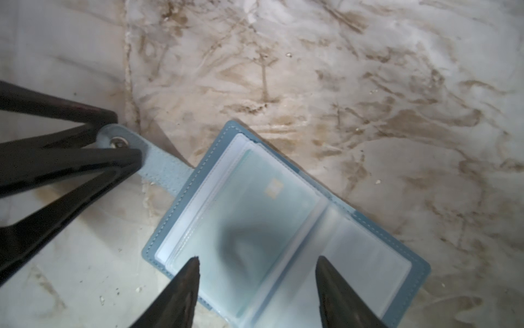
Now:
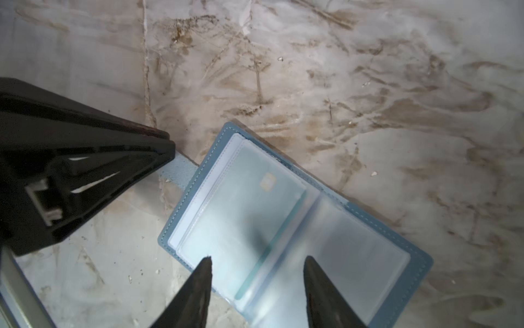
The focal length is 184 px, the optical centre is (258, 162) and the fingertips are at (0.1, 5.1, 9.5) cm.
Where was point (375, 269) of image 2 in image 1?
[378, 277]
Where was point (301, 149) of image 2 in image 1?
[308, 154]
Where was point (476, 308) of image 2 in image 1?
[460, 308]
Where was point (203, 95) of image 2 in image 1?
[199, 86]
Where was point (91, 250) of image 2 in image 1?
[48, 267]
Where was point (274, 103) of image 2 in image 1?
[281, 102]
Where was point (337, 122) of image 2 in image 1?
[345, 127]
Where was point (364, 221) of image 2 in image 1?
[371, 231]
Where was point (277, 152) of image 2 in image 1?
[282, 156]
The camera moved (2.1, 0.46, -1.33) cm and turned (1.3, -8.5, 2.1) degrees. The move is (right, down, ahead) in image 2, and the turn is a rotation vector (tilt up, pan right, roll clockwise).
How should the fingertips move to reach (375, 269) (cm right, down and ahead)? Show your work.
Same point in image 1: (378, 277)
Lens distortion: small
With the camera's turn undone = (378, 277) rotated by (-1.3, 8.5, -2.1) degrees = (429, 292)
Parallax in x = 429 − 375 = 54 px
Pixels from centre = 429 − 258 = 171 px
Depth = (focal length × move right − pixels from centre × move ahead) ÷ parallax = (184 × 2.1 − 171 × (-1.33)) ÷ 54 = (386.4 − (-227.43)) ÷ 54 = 613.83 ÷ 54 = 11.4 cm
Right of the camera ≈ 7.3 cm
Down from the camera ≈ 6.2 cm
From the fingertips = (right, down, depth) − fingertips = (7.3, 6.2, 11.4) − (0.1, 5.1, 9.5) = (7.2, 1.1, 1.9) cm
Would the fingertips close on that exact spot? no
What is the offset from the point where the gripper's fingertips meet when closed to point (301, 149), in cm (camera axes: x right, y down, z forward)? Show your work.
Same point in image 1: (308, 154)
Lens distortion: small
With the camera's turn undone = (308, 154) rotated by (-1.3, 8.5, -2.1) degrees = (338, 155)
Parallax in x = 338 − 301 = 37 px
Pixels from centre = 338 − 258 = 80 px
Depth = (focal length × move right − pixels from centre × move ahead) ÷ parallax = (184 × 2.1 − 80 × (-1.33)) ÷ 37 = (386.4 − (-106.4)) ÷ 37 = 492.8 ÷ 37 = 13.3 cm
Right of the camera = (x − centre x) × depth ÷ focal length = (301 − 258) × 13.3 ÷ 184 = 3.1 cm
Down from the camera = (y − centre y) × depth ÷ focal length = (149 − 162) × 13.3 ÷ 184 = -0.9 cm
From the fingertips = (right, down, depth) − fingertips = (3.1, -0.9, 13.3) − (0.1, 5.1, 9.5) = (3.0, -6.0, 3.8) cm
Would the fingertips close on that exact spot? no
